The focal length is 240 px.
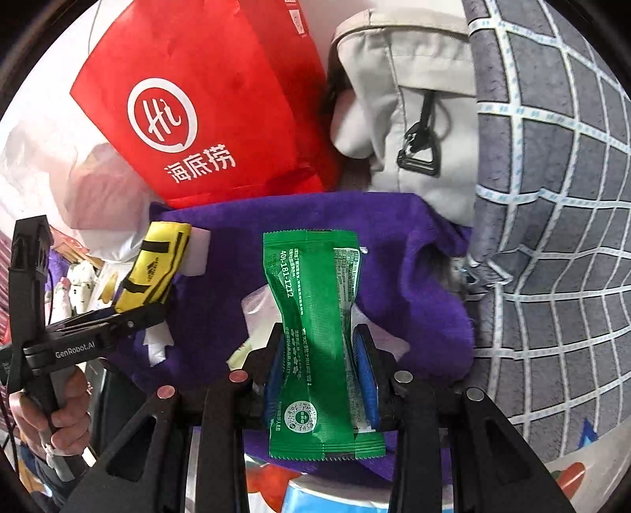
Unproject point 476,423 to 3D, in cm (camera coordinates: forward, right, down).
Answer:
(5.0, 4.6, 4.5)

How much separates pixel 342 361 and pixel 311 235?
6.9 centimetres

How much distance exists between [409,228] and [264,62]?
0.503ft

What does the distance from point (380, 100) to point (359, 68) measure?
0.094 feet

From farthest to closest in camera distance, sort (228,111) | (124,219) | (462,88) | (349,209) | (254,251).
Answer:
(124,219)
(254,251)
(349,209)
(228,111)
(462,88)

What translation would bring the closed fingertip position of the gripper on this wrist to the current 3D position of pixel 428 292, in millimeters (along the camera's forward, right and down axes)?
(2, 62, -23)

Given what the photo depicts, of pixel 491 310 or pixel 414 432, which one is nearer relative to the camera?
pixel 414 432

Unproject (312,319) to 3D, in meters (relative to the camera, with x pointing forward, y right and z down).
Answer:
(0.111, -0.004, 0.024)

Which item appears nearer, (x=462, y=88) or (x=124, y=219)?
(x=462, y=88)

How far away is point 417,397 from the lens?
64 millimetres

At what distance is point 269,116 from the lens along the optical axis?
0.152 m

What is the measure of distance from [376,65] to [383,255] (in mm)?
139

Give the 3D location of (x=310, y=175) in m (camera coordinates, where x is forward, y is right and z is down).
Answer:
(0.203, -0.009, -0.082)

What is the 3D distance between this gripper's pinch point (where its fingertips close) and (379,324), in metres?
0.051

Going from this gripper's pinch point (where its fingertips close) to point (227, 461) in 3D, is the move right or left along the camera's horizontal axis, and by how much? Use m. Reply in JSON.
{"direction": "left", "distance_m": 0.023}

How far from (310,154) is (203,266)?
160mm

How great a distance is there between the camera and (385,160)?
0.577ft

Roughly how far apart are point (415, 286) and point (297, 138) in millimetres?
139

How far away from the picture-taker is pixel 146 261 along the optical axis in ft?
0.652

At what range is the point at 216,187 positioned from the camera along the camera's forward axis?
22.7cm

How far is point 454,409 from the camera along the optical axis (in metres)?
0.063

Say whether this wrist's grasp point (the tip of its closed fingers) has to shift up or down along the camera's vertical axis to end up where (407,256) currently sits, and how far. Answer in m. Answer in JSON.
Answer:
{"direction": "up", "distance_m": 0.044}

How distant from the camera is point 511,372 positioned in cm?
10.4

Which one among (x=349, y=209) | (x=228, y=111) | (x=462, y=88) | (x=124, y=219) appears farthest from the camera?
(x=124, y=219)

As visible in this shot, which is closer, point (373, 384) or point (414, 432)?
point (414, 432)

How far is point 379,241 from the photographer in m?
0.183

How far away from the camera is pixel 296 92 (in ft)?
0.491
